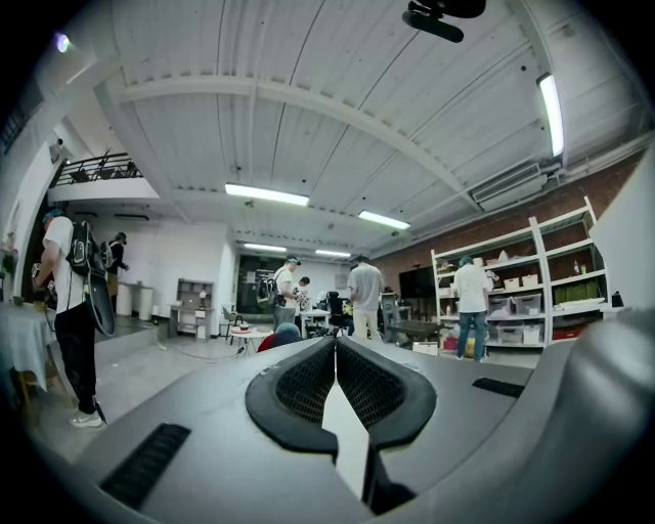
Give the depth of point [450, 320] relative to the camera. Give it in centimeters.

248 centimetres

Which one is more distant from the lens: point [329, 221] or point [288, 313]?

point [329, 221]

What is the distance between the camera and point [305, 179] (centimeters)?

227 centimetres

